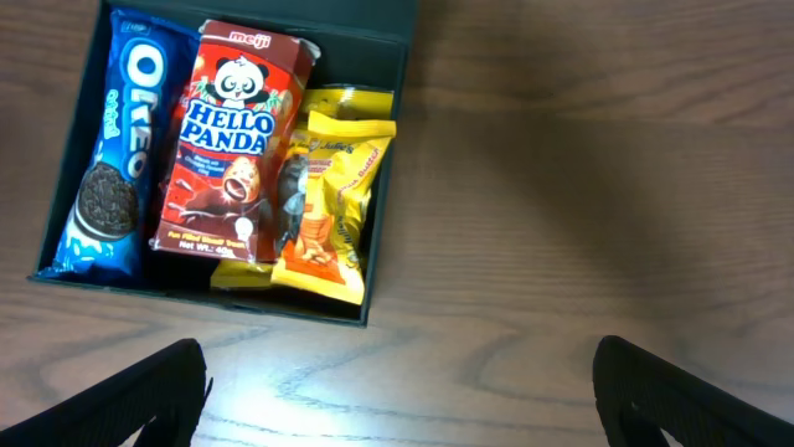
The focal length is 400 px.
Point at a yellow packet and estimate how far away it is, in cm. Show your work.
Pixel: (318, 266)
Edges: (316, 292), (349, 121)
Span in the image = √((349 − 316)² + (292 − 121)²) = 174 px
True span ≈ 10.7 cm
Distance = focal length × true span ÷ span in the image = 400 × 10.7 ÷ 174 = 24.6 cm
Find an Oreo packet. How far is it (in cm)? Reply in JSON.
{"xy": [153, 45], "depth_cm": 25.5}
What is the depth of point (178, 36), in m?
0.267
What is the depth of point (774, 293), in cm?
33.5
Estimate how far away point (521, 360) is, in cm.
32.0
